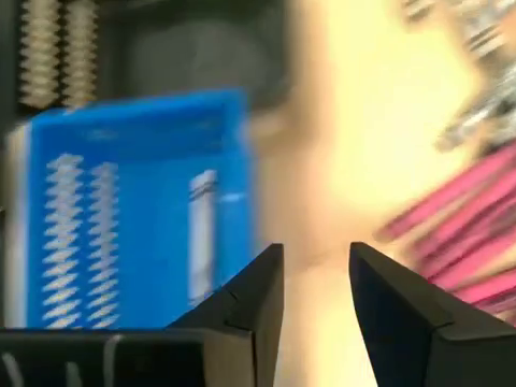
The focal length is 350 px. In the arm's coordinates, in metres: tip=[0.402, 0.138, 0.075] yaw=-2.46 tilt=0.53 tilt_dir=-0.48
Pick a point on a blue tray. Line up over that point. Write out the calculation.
Blue tray: pixel (119, 155)
Going straight down, the gripper lands at: (341, 248)
Gap right in the image ≈ -0.123 m
Gap up in the image ≈ 0.052 m
Image right, in the arm's axes = (cos(yaw), sin(yaw)) = (cos(-2.46), sin(-2.46)) = (-0.777, -0.630)
Image up, in the arm's axes = (-sin(yaw), cos(yaw)) = (0.630, -0.777)
Move = gap right · image right + gap up · image up = -0.123 · (-0.777, -0.630) + 0.052 · (0.630, -0.777) = (0.128, 0.037) m
New position = tip + move = (0.402, 0.138) + (0.128, 0.037) = (0.530, 0.175) m
Length of the move = √(0.128² + 0.037²) = 0.133 m
Lined up before the move (within 0.02 m)? 0.133 ≥ 0.02, so no
